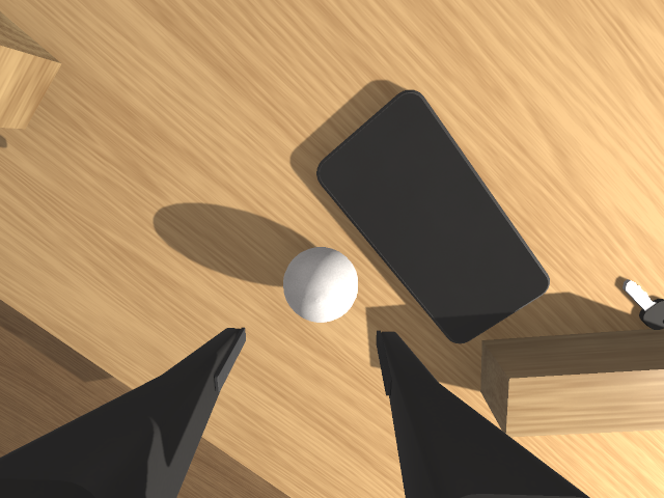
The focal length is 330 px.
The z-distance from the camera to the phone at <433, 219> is 7.4 inches.
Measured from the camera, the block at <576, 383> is 7.1 inches away.
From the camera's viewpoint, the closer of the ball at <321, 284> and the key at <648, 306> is the ball.
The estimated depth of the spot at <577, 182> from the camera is 7.3 inches.
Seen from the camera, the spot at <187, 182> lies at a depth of 7.7 inches.
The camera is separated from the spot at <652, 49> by 6.5 inches.
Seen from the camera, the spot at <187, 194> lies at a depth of 7.8 inches.
